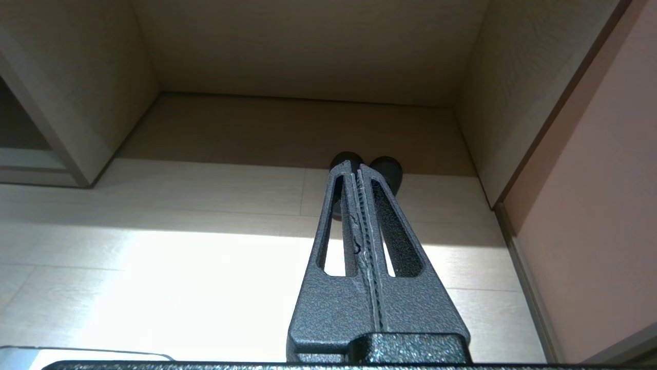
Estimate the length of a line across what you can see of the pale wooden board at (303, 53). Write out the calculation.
True size ≈ 112.5 cm
Edge pixels: (150, 53), (469, 53)
Size in the image = 469 − 150 = 319 px
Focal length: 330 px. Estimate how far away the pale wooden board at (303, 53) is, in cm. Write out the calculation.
Depth = focal length × true size ÷ size in the image = 330 × 112.5 ÷ 319 = 116.4 cm
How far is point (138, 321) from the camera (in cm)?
71.0
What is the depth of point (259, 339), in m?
0.69
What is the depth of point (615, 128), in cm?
56.0
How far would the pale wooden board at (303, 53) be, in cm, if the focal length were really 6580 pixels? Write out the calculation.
Depth = focal length × true size ÷ size in the image = 6580 × 112.5 ÷ 319 = 2320.5 cm
